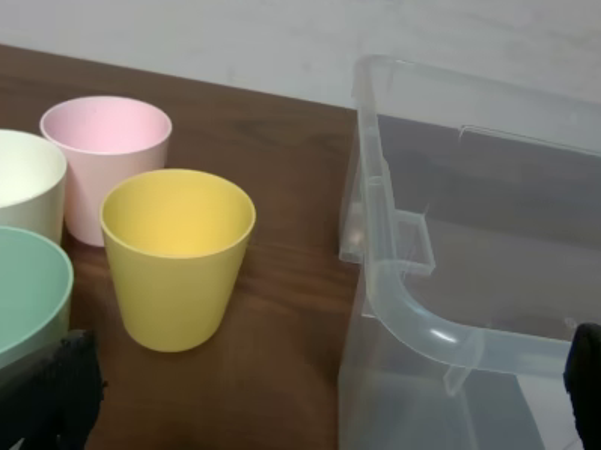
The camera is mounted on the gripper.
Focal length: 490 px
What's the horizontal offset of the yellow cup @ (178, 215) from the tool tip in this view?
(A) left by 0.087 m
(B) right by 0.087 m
A
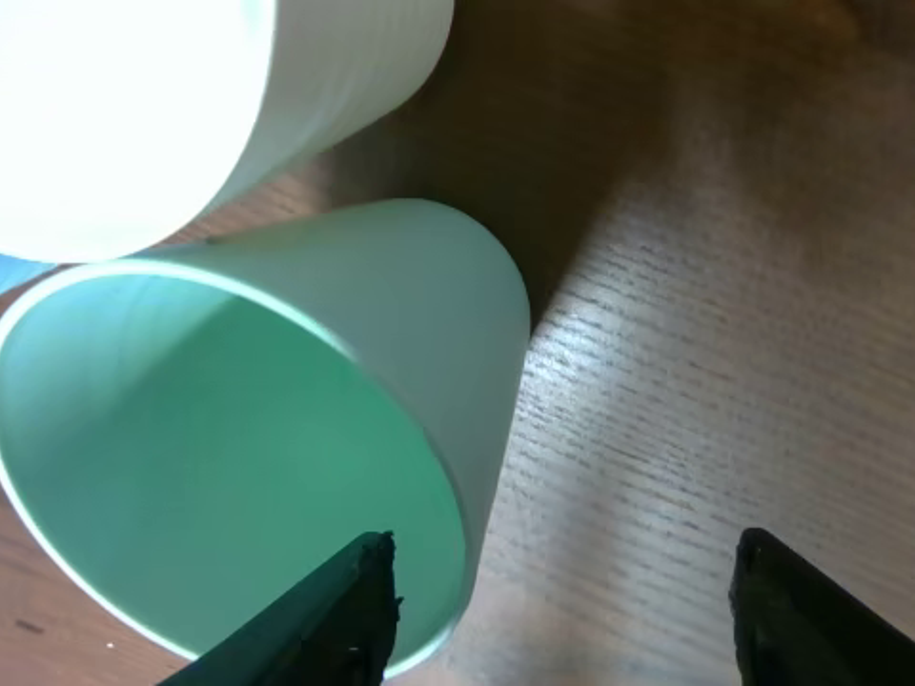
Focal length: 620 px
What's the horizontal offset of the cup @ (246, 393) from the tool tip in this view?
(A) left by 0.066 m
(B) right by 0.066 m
A
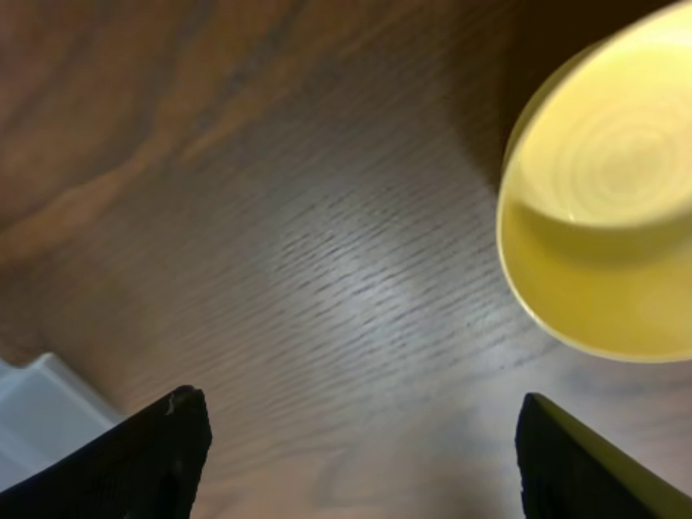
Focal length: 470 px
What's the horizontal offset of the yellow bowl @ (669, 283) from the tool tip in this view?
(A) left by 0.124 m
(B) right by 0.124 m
B
